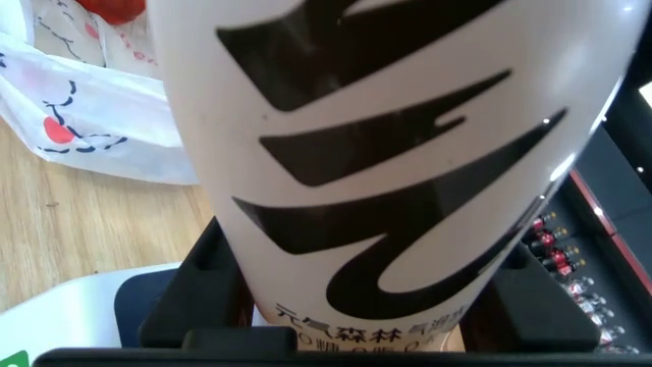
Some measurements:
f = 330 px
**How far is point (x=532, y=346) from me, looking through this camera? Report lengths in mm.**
Around 64 millimeters.

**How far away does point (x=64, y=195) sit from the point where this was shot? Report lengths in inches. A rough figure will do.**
Around 7 inches.

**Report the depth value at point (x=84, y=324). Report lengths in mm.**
Around 114 millimeters.

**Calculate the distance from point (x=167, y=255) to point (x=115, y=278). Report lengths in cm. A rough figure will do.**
Around 10 centimeters.

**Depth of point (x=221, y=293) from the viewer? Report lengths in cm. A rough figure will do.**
Around 8 centimeters.

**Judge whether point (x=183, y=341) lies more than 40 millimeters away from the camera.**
Yes.

